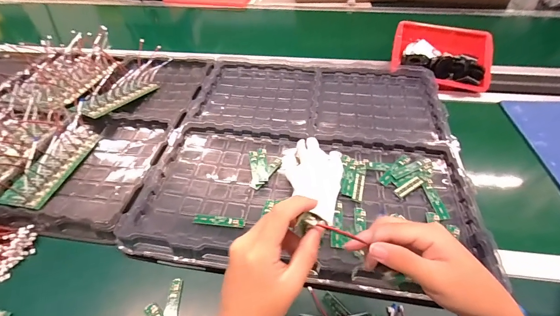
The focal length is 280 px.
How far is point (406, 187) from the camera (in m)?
0.48
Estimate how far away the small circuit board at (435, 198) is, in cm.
47.1
